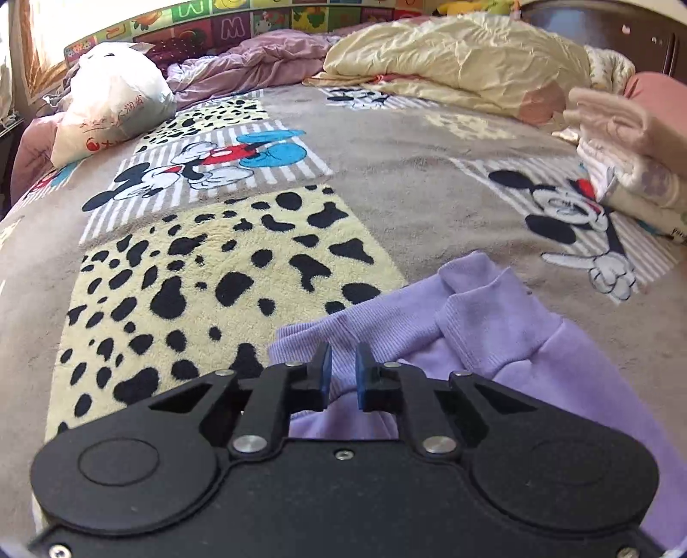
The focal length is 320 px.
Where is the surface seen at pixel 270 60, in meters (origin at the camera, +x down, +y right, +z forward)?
(-0.704, -0.244, 0.849)

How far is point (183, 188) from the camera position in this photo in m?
0.362

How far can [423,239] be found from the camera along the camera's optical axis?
275mm

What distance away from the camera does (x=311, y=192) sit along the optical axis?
340 millimetres

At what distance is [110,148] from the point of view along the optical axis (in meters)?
0.562

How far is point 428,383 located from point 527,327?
120mm

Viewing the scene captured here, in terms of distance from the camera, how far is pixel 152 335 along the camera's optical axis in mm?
202

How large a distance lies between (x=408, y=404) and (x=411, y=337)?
11.0cm

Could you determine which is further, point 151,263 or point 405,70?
point 405,70

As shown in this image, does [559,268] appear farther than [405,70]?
No

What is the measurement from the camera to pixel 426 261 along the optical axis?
25.5cm

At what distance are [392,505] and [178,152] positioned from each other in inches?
23.01

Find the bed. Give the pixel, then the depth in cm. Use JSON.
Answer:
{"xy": [387, 172], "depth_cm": 37.3}

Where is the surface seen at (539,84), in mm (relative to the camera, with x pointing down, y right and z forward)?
(-450, 456, 545)

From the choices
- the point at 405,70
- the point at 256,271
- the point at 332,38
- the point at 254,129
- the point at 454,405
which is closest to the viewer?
the point at 454,405

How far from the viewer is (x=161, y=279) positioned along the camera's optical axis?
244 mm

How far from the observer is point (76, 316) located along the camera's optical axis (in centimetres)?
21.5

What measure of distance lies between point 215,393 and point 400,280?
0.181 m
